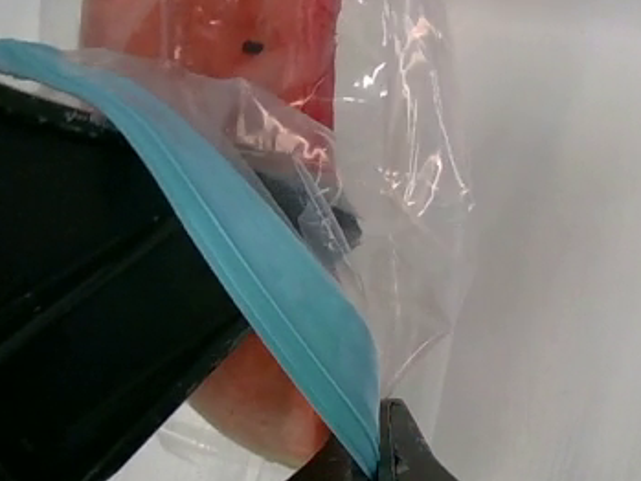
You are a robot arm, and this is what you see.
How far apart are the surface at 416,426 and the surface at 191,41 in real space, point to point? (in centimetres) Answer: That's roughly 8.8 centimetres.
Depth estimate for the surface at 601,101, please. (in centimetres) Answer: Somewhere near 29.0 centimetres.
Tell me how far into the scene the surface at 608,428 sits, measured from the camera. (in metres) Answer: Somewhere near 0.247 metres.
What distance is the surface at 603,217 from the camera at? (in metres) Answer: The depth is 0.274 metres.
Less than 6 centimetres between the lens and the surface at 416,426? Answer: No.
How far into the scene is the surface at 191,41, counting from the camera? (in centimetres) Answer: 15.1 centimetres or so.
